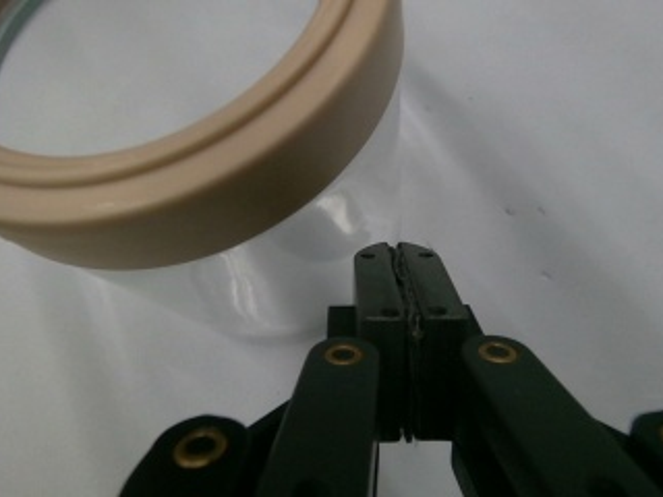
> Depth estimate for the spot at column 469, row 185, please.
A. 0.073 metres
B. 0.103 metres
C. 0.207 metres
D. 0.146 metres
D
> How far does the spot at column 402, row 152 lie from the point of view of this shot?
A. 0.154 metres
B. 0.286 metres
A
> Depth estimate for the spot at column 402, row 473, please.
A. 0.121 metres
B. 0.070 metres
C. 0.208 metres
A
> What's the distance to the spot at column 552, row 357 from the camera position?
A. 0.125 metres
B. 0.073 metres
A
> The spot at column 655, row 342 — depth?
A. 0.122 metres
B. 0.061 metres
C. 0.031 metres
A
> Identify the one closer to the camera: the spot at column 239, row 50 or the spot at column 514, row 270.
A. the spot at column 239, row 50
B. the spot at column 514, row 270
B
